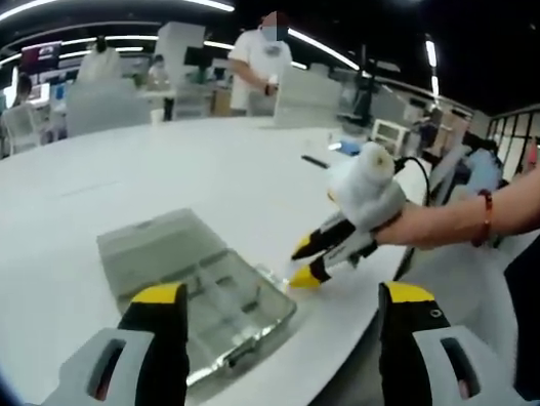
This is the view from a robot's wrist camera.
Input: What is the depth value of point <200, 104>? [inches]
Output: 111.5 inches
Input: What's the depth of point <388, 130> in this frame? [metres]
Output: 1.055 metres
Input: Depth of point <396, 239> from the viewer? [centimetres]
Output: 20.6 centimetres
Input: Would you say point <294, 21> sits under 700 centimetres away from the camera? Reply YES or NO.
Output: YES
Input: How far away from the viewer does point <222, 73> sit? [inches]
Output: 158.1 inches
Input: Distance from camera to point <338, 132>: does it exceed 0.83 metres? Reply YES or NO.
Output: YES
